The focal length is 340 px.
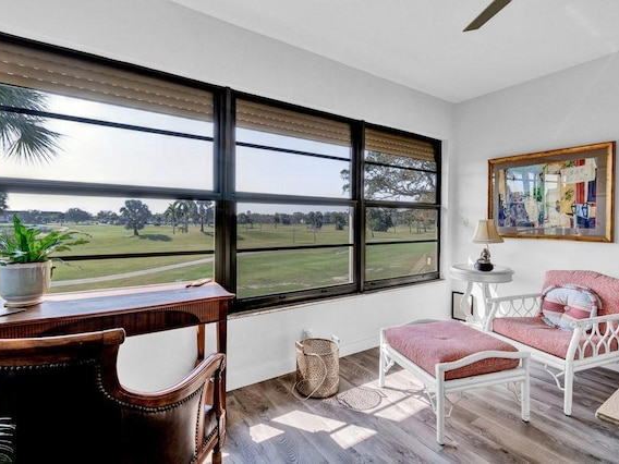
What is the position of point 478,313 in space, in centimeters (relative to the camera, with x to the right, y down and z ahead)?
(192, 92, 380)

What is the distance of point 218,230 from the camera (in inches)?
103

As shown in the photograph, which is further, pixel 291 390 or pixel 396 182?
pixel 396 182

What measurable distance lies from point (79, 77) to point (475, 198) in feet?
12.3

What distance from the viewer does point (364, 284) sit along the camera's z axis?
11.2 ft

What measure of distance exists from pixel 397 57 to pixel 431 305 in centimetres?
261

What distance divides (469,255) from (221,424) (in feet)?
10.8

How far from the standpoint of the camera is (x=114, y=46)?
212cm

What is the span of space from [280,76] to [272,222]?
1.17 meters

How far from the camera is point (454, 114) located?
4.02m

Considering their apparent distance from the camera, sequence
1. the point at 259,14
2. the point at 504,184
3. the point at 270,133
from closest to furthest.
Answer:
the point at 259,14 < the point at 270,133 < the point at 504,184

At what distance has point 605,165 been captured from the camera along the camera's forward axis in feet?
9.31

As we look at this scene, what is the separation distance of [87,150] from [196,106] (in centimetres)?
77

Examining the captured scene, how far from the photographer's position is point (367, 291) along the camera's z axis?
3391mm

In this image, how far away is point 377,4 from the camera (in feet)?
7.39

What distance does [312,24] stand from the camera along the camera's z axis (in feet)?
8.19

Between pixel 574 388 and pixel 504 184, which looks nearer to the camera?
pixel 574 388

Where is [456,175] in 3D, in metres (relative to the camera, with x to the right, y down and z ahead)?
(1.75, -0.67, 4.02)

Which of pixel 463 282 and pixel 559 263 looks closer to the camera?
pixel 559 263

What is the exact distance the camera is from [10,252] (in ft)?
5.18

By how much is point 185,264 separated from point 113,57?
1390 millimetres

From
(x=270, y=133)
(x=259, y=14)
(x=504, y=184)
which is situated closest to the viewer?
(x=259, y=14)

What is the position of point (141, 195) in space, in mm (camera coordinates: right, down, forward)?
(-1114, -242, 2309)
